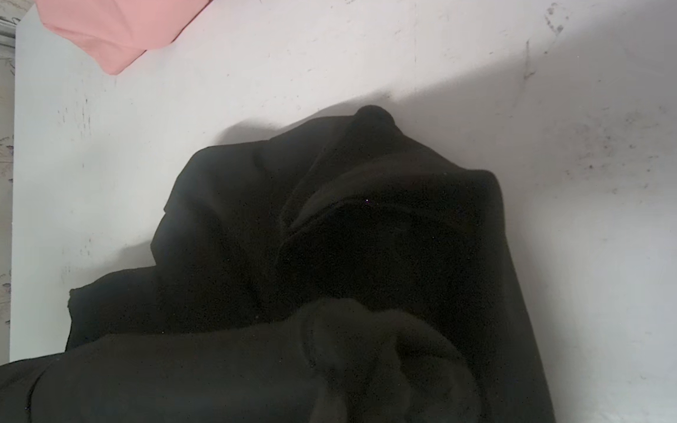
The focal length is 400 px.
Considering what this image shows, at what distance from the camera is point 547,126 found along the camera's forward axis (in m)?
0.187

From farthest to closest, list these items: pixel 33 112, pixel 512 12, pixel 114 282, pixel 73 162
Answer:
pixel 33 112 > pixel 73 162 > pixel 114 282 > pixel 512 12

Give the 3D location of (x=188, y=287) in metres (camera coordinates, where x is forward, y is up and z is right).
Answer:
(0.313, -0.053, -0.113)

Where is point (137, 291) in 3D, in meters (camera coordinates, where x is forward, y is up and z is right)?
(0.351, -0.061, -0.169)

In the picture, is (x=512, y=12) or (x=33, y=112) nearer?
(x=512, y=12)

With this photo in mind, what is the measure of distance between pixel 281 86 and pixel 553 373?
0.787 feet

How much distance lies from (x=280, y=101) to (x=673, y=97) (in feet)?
0.766

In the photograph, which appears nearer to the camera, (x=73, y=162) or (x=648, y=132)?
(x=648, y=132)

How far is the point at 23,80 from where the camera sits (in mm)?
668

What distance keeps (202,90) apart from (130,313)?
0.189 m

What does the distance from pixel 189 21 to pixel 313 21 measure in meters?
0.156

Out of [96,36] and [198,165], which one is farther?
[96,36]

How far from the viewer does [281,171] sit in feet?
0.892

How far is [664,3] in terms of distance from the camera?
157 millimetres

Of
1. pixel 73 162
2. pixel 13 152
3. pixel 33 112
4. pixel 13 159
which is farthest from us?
pixel 13 152

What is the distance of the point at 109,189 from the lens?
18.42 inches

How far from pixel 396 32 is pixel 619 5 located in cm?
11.5

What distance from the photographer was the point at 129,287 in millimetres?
357

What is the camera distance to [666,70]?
15.9 centimetres

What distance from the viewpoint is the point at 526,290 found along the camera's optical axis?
0.645ft

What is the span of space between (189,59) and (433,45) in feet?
0.827

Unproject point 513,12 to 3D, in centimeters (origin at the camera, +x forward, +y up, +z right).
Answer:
(19.4, 9.7, 9.2)

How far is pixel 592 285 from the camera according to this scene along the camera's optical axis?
0.180m
